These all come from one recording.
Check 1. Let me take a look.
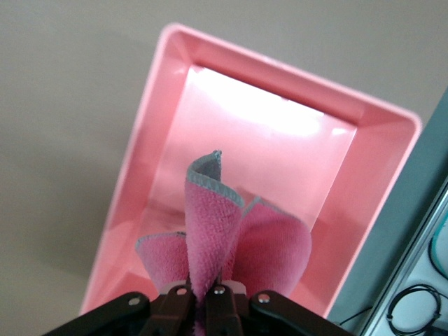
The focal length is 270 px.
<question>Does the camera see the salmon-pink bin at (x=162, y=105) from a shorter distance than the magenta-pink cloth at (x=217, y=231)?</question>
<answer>no</answer>
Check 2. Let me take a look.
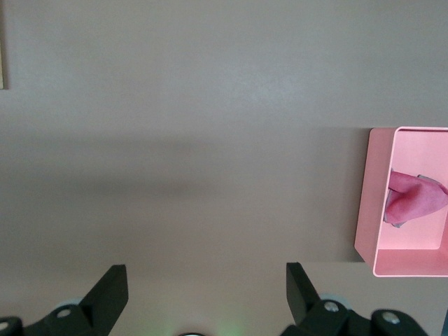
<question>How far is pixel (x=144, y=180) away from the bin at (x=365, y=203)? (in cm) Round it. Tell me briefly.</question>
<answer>Roughly 51 centimetres.</answer>
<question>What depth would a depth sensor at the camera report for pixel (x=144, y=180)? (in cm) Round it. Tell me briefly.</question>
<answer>Pixel (x=144, y=180) sits about 62 centimetres away.</answer>
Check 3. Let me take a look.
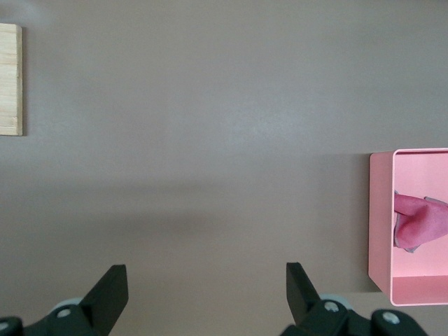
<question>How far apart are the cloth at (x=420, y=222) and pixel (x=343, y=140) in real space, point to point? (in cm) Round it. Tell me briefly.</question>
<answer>I get 24 centimetres.</answer>
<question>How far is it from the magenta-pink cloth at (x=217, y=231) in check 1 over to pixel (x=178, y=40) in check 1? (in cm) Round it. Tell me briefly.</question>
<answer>approx 20 centimetres</answer>
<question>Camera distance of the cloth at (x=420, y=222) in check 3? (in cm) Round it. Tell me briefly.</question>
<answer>About 58 centimetres from the camera.</answer>
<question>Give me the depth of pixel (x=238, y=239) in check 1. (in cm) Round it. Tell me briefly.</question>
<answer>Its depth is about 20 centimetres.</answer>
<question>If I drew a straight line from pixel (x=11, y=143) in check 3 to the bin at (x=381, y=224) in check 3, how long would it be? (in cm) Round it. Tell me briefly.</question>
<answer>It comes to 85 centimetres.</answer>
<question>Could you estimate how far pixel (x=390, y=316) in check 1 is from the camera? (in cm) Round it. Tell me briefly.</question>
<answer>Around 114 centimetres.</answer>
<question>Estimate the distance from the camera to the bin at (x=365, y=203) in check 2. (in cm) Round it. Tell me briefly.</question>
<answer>The depth is 62 centimetres.</answer>
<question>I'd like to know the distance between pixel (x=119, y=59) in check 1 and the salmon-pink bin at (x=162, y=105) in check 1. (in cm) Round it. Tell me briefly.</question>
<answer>Approximately 11 centimetres.</answer>
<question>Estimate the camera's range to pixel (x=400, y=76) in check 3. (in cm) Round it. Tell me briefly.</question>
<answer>I'd say 61 centimetres.</answer>
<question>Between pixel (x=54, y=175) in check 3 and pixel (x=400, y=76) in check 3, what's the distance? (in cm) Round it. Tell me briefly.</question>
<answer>~83 centimetres</answer>
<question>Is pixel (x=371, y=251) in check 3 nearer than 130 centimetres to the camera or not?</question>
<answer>yes</answer>
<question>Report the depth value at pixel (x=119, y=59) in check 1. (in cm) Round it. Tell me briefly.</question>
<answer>33 centimetres or so.</answer>
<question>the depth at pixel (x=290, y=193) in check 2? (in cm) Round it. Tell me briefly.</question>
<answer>Around 64 centimetres.</answer>
